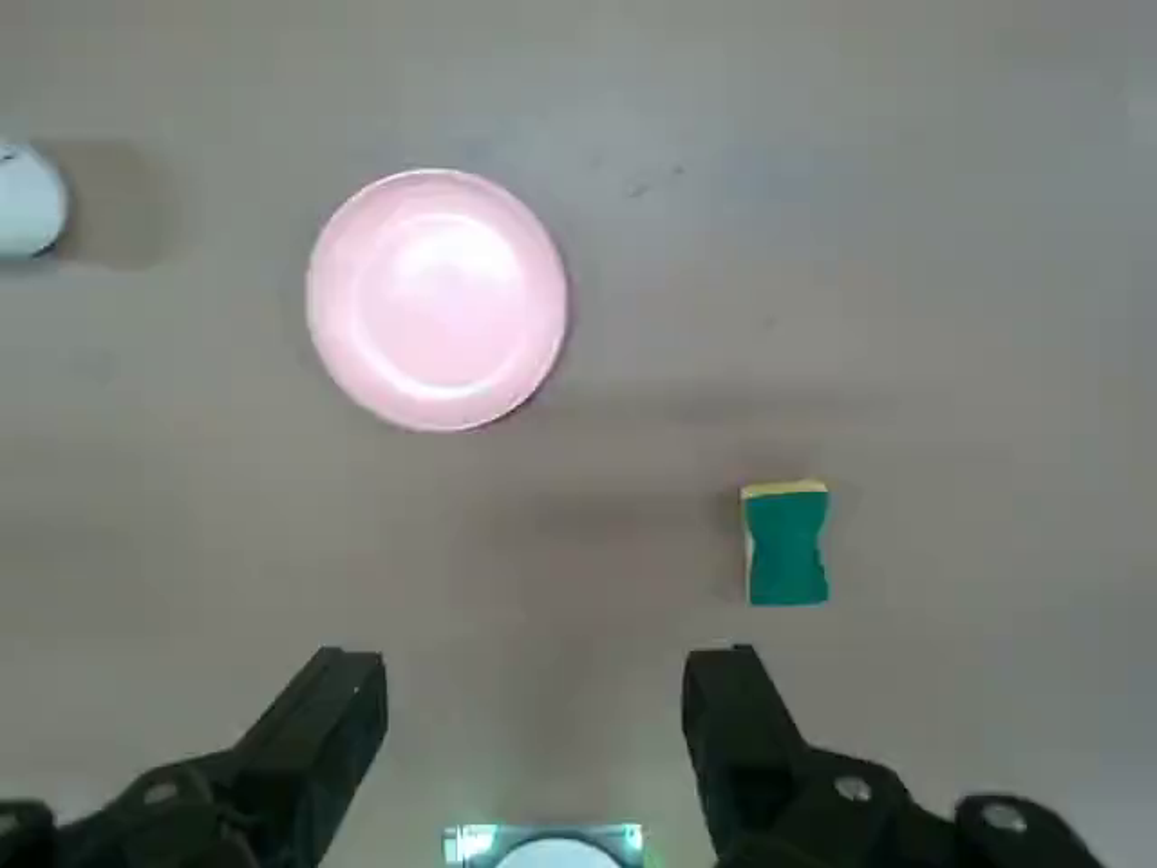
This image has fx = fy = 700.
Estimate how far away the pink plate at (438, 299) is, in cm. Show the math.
Physical size ≈ 20.4 cm
Opposite edges: (306, 301), (568, 301)
Apparent size = 568 − 306 = 262 px
Depth = focal length × physical size / apparent size = 700 × 20.4 / 262 = 54.5 cm
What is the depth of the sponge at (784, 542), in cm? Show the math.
Physical size ≈ 10.5 cm
Opposite edges: (784, 481), (784, 606)
Apparent size = 606 − 481 = 125 px
Depth = focal length × physical size / apparent size = 700 × 10.5 / 125 = 58.8 cm
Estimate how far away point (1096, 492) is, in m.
0.592
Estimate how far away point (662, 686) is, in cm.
64.4
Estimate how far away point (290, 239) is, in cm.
55.2
